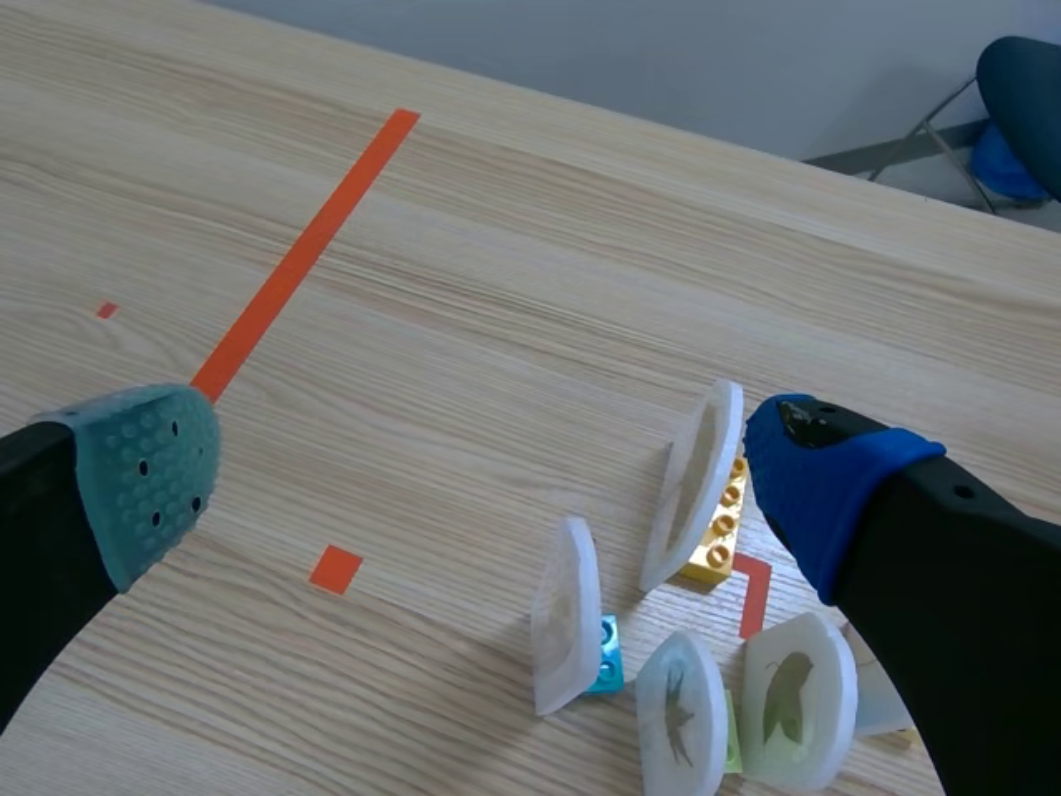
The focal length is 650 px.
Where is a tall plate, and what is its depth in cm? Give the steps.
Position in the image: (702, 463)
Edge pixels: (653, 589), (728, 381)
Apparent size = √((728 - 653)² + (589 - 381)²) = 221 px
True size ≈ 10.1 cm
Depth = focal length · true size / apparent size = 650 · 10.1 / 221 = 29.7 cm
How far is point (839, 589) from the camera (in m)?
0.10
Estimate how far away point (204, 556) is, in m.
0.32
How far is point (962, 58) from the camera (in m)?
1.20
